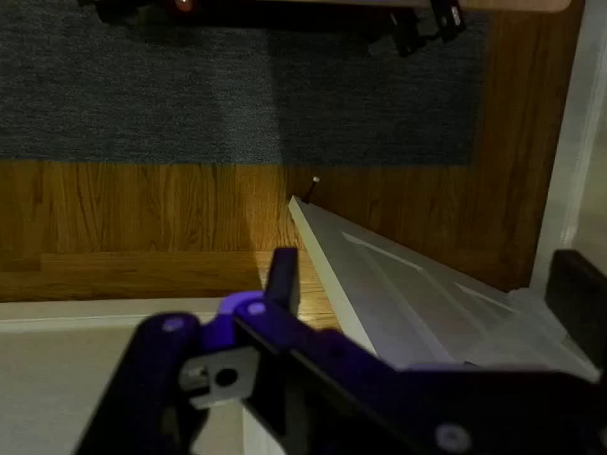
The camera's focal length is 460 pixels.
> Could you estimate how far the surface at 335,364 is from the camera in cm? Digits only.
9
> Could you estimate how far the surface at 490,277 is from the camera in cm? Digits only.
153
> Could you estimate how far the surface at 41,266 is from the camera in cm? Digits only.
130
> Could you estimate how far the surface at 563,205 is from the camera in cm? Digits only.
140
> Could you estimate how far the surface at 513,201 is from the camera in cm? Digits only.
146
